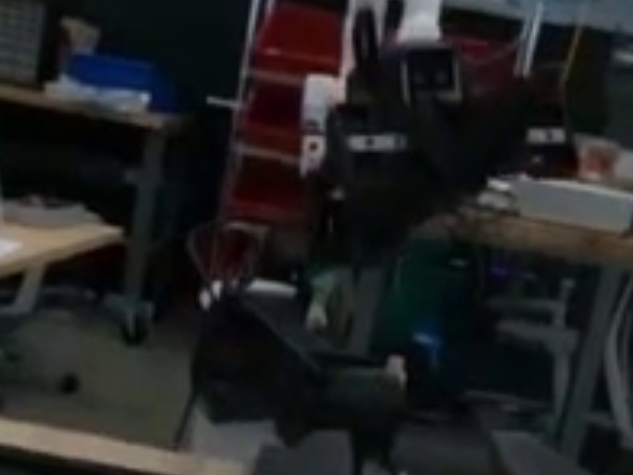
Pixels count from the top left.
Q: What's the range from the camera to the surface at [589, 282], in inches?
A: 98.0 in
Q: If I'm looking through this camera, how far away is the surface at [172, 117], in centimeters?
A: 391.7 cm
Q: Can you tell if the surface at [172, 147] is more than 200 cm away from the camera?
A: Yes
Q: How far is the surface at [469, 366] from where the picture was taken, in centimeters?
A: 277.0 cm
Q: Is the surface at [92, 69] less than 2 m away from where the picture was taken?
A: No
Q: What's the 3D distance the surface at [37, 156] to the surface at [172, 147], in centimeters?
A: 50.6 cm
